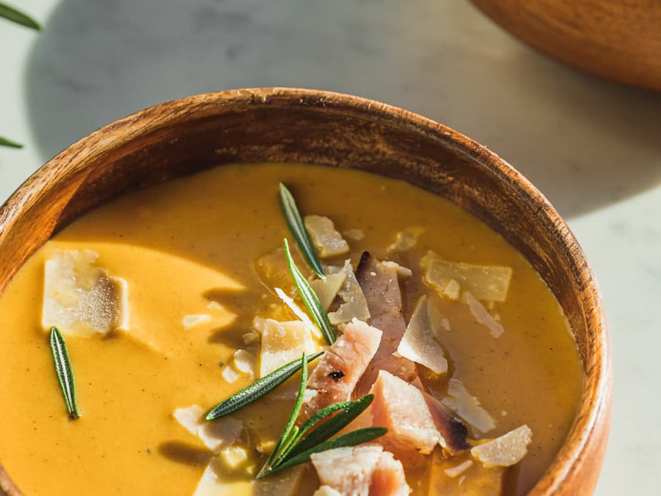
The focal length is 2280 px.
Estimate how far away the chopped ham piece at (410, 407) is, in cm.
60.9
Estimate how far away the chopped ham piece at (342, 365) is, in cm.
61.9
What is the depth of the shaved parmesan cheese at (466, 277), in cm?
64.5
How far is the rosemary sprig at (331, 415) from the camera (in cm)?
60.6
